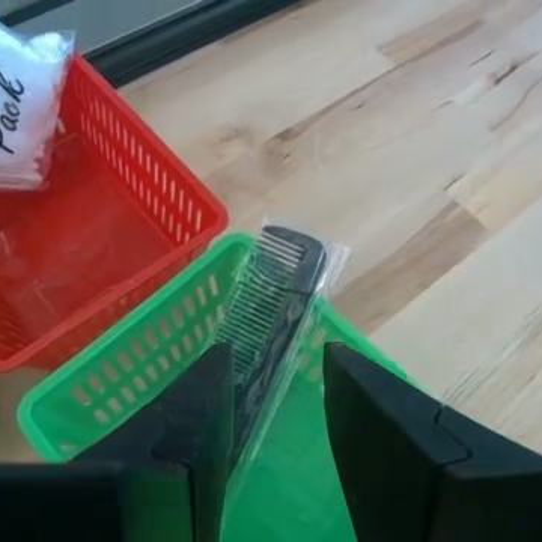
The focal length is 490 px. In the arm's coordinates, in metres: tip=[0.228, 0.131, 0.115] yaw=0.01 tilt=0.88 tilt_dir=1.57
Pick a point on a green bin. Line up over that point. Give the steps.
Green bin: at (286, 502)
Going straight down, the gripper lands at: (260, 461)
Gap right in the picture ≈ 0.012 m
Gap up in the picture ≈ -0.017 m
Picture right, in the arm's axes = (cos(yaw), sin(yaw)) = (cos(0.01), sin(0.01)) = (1.000, 0.010)
Picture up, in the arm's axes = (-sin(yaw), cos(yaw)) = (-0.010, 1.000)
Move = gap right · picture right + gap up · picture up = 0.012 · (1.000, 0.010) + (-0.017) · (-0.010, 1.000) = (0.012, -0.017) m
New position = tip + move = (0.228, 0.131) + (0.012, -0.017) = (0.240, 0.114) m
Length of the move = √(0.012² + (-0.017)²) = 0.021 m
Lined up before the move (within 0.02 m)? 0.021 ≥ 0.02, so no
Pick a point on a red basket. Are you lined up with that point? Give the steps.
Red basket: at (45, 261)
Going straight down, the gripper lands at: (260, 461)
Gap right in the picture ≈ -0.113 m
Gap up in the picture ≈ 0.100 m
Picture right, in the arm's axes = (cos(yaw), sin(yaw)) = (cos(0.01), sin(0.01)) = (1.000, 0.010)
Picture up, in the arm's axes = (-sin(yaw), cos(yaw)) = (-0.010, 1.000)
Move = gap right · picture right + gap up · picture up = -0.113 · (1.000, 0.010) + 0.100 · (-0.010, 1.000) = (-0.114, 0.099) m
New position = tip + move = (0.228, 0.131) + (-0.114, 0.099) = (0.114, 0.230) m
Length of the move = √((-0.114)² + 0.099²) = 0.151 m
Lined up (within 0.02 m)? 0.151 ≥ 0.02, so no
